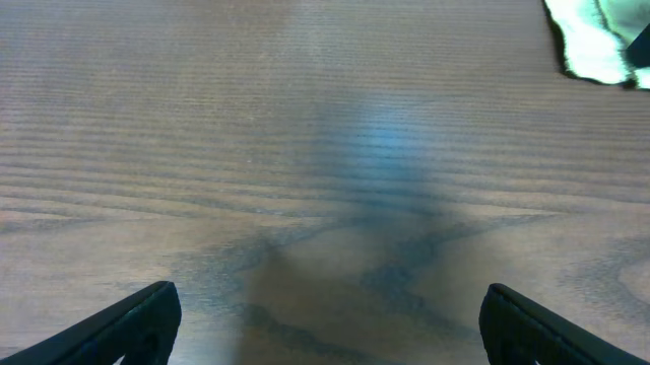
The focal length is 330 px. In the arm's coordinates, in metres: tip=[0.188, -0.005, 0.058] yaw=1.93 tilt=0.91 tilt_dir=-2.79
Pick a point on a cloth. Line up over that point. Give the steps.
Cloth: at (601, 24)
Going straight down, the gripper lands at: (322, 316)
Error right in the picture ~ 0.209 m
Error up in the picture ~ 0.209 m
Picture right, in the arm's axes = (cos(yaw), sin(yaw)) = (cos(1.93), sin(1.93)) = (-0.352, 0.936)
Picture up, in the arm's axes = (-sin(yaw), cos(yaw)) = (-0.936, -0.352)
Move = error right * picture right + error up * picture up = 0.209 * (-0.352, 0.936) + 0.209 * (-0.936, -0.352) = (-0.269, 0.122) m
Goal = tip + move = (0.188, -0.005) + (-0.269, 0.122) = (-0.081, 0.117) m
Length of the move = sqrt((-0.269)**2 + 0.122**2) = 0.295 m
Lined up to begin with (within 0.02 m)? 0.295 >= 0.02, so no
